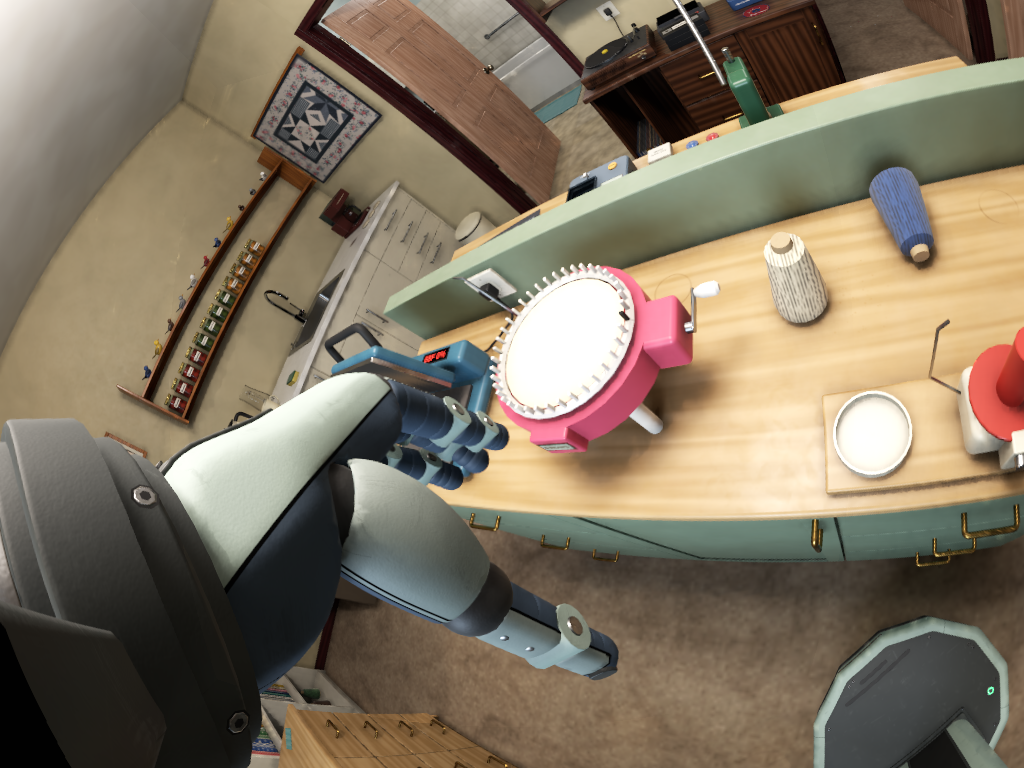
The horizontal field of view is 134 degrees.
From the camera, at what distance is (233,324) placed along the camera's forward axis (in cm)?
244.5

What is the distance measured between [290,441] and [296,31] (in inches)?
112.76

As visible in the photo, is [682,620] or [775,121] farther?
[682,620]

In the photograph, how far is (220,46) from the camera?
1749mm

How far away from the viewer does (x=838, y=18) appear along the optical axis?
1635mm

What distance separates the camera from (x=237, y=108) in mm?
2242

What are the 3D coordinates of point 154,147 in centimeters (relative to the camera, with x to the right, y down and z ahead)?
(-250.2, -165.5, 200.7)

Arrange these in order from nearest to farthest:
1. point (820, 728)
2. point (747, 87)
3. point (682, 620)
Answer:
point (747, 87) < point (820, 728) < point (682, 620)

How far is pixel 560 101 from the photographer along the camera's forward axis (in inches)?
152.00

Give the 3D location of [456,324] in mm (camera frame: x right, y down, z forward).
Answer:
(-145, -156, 1131)

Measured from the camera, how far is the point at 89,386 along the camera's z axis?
170.1 cm

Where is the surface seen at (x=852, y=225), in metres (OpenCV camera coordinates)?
(0.503, -0.234, 0.478)

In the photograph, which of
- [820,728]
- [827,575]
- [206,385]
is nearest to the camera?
[820,728]

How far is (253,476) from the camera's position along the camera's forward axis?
60 millimetres

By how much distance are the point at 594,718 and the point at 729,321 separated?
1.430 m

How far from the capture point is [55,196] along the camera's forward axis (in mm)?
1232

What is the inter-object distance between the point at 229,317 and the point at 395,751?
2.595 meters

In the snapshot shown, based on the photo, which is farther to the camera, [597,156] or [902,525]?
[597,156]

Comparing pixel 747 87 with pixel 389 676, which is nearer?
pixel 747 87

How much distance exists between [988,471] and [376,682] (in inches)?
107.98

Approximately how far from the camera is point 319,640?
97.97 inches

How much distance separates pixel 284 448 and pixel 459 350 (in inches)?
31.25

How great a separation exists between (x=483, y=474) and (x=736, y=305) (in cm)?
53.5
